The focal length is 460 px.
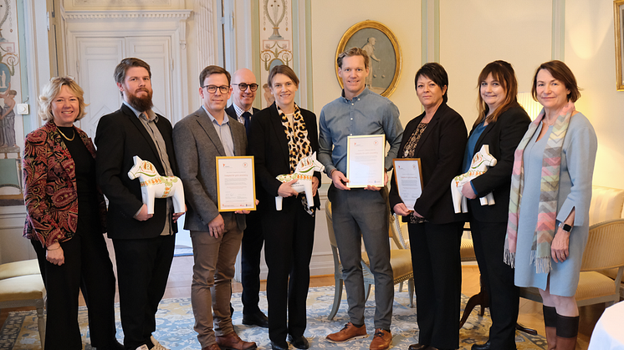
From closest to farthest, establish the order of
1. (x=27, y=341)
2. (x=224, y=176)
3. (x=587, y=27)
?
1. (x=224, y=176)
2. (x=27, y=341)
3. (x=587, y=27)

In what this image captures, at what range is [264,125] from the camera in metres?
2.84

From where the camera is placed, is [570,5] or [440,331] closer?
[440,331]

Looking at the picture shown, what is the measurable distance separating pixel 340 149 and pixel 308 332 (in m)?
1.33

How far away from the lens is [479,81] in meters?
2.63

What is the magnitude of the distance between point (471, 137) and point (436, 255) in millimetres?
728

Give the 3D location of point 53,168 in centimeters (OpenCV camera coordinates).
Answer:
(-137, -4, 244)

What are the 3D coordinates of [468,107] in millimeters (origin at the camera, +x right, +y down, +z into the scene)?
(1747, -759, 5133)

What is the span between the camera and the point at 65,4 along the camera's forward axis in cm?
638

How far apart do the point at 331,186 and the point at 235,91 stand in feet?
3.60

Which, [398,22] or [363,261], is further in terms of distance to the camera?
[398,22]

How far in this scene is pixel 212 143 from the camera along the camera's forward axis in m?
2.75

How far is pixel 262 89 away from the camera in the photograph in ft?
15.0

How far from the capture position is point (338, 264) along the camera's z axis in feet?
11.6

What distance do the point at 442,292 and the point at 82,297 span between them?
3.25 metres

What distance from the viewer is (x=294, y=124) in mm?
2902

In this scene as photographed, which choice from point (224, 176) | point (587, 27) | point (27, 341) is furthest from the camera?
point (587, 27)

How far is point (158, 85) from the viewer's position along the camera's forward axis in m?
6.70

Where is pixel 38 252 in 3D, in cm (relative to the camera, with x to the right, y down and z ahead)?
(-149, 42, 248)

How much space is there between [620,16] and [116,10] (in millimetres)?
6077

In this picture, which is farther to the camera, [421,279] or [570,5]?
[570,5]

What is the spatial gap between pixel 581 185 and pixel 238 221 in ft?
6.25

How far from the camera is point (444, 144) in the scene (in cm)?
264
